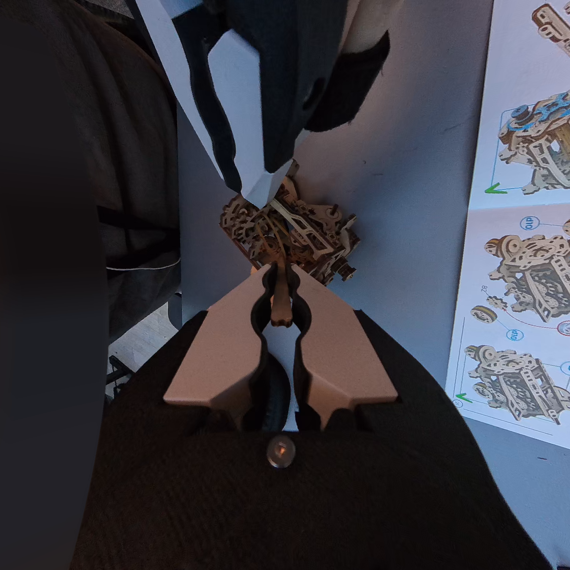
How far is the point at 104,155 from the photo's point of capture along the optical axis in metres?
0.213

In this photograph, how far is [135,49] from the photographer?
0.249m

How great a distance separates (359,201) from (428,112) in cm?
6.6

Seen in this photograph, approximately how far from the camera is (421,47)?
148 millimetres

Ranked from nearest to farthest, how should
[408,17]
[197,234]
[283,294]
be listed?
[283,294]
[408,17]
[197,234]

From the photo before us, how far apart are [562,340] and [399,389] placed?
0.155 m

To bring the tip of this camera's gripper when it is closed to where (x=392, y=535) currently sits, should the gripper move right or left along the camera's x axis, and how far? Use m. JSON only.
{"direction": "right", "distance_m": 0.020}

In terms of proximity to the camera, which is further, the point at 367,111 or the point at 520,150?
the point at 367,111

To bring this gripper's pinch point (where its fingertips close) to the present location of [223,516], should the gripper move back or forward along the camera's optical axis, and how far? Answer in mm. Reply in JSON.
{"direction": "back", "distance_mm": 111}

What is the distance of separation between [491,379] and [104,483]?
0.719 ft

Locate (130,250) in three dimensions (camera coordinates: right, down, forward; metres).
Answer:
(-0.172, -0.038, 0.267)

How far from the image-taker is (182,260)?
328 millimetres

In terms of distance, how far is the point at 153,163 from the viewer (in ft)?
0.847

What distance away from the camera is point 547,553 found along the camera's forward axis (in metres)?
0.174

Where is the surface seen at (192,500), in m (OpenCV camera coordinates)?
(-0.017, 0.039, 0.044)

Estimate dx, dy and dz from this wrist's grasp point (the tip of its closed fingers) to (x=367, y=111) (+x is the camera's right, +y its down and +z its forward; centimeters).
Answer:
(6.1, -11.2, 1.9)

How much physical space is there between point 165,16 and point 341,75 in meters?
0.059

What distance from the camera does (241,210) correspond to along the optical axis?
0.537 ft

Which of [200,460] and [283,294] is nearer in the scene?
[200,460]

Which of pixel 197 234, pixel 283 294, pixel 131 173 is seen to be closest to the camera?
pixel 283 294

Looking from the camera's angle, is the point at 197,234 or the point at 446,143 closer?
the point at 446,143

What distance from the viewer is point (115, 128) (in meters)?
0.219

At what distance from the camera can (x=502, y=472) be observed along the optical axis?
178mm

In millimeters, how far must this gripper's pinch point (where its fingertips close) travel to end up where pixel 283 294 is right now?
39

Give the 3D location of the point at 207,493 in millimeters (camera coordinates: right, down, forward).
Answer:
(-14, 39, 44)

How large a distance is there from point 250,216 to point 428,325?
0.155 metres
